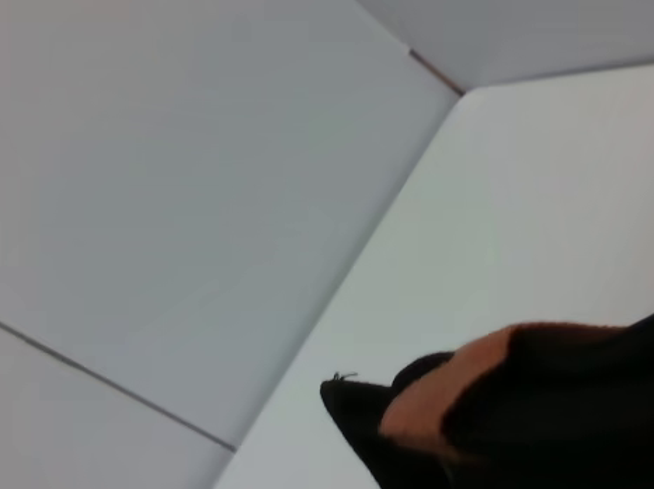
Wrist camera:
the spot at <521, 11> depth ... 62.7cm
the spot at <6, 372> depth ... 68.2cm
the spot at <615, 238> depth ... 51.2cm
the spot at <536, 49> depth ... 66.5cm
the spot at <358, 470> depth ... 58.9cm
the spot at <417, 18> depth ... 72.2cm
